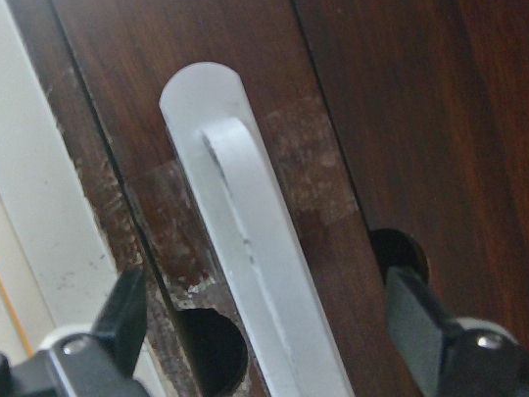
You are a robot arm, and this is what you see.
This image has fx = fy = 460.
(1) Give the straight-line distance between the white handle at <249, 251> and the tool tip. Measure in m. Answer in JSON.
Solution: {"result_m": 0.026}
